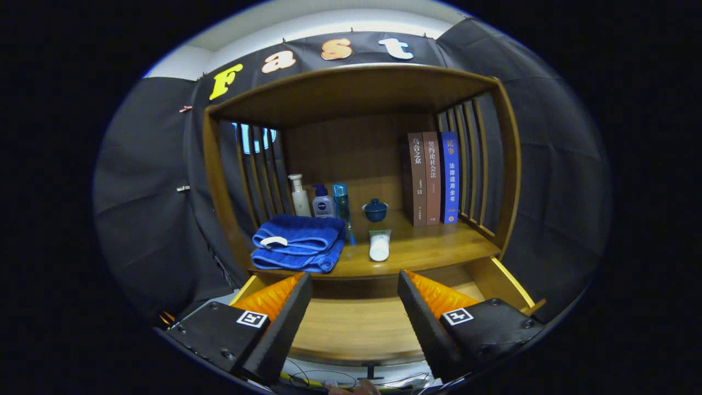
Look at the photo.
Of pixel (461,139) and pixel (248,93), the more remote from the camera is pixel (461,139).
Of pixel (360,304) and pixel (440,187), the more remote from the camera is pixel (440,187).
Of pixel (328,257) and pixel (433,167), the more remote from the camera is pixel (433,167).
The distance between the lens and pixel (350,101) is 13.0 in.
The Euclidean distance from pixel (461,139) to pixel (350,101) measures 12.0 in.
